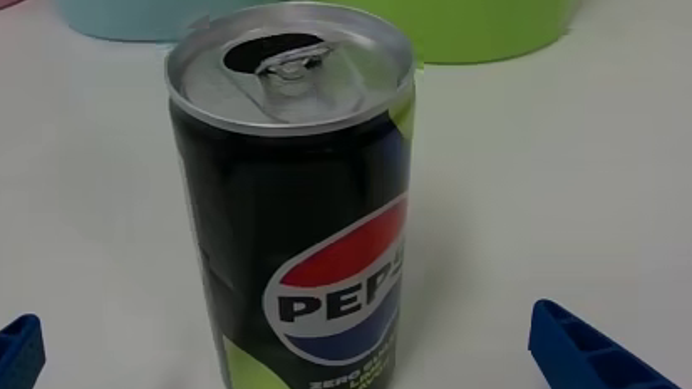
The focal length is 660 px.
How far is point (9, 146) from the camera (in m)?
0.29
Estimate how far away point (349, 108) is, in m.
0.12
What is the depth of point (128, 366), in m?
0.20
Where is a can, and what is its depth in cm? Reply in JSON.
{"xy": [294, 153], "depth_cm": 12.1}
